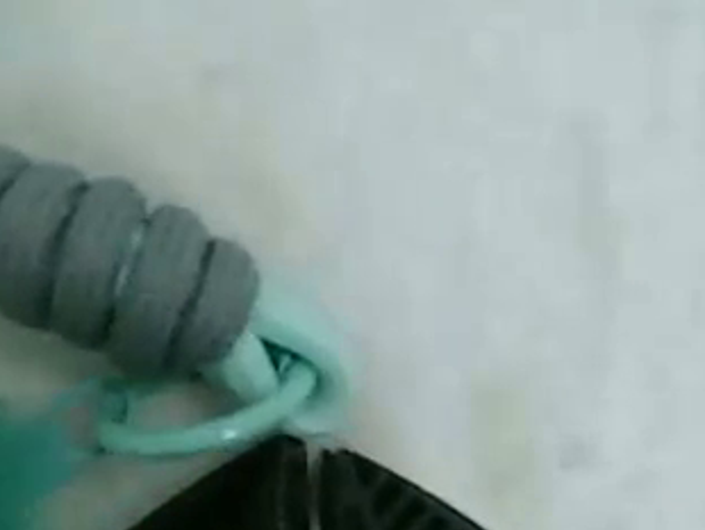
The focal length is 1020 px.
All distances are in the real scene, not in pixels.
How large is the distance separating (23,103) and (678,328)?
0.094 meters

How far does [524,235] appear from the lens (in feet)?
0.468

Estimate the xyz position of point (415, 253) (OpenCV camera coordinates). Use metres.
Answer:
(0.009, -0.002, 0.142)

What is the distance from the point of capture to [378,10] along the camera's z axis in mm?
138

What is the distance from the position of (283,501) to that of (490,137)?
0.057 m

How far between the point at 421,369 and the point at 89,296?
5.0 cm

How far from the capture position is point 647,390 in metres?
0.146

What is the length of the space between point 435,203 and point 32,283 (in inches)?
2.15

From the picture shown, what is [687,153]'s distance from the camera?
143 millimetres

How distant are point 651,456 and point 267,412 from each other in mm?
58

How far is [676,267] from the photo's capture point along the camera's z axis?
0.474 feet

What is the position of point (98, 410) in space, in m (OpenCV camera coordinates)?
(-0.032, 0.019, 0.131)

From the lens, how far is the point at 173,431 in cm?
13.1

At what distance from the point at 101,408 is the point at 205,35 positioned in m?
0.050

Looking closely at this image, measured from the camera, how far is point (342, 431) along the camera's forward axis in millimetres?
143

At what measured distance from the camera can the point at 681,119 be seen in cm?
14.3

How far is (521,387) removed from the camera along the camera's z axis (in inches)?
5.71

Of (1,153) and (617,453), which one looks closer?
(1,153)

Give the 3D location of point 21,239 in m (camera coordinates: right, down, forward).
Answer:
(-0.035, -0.003, 0.112)
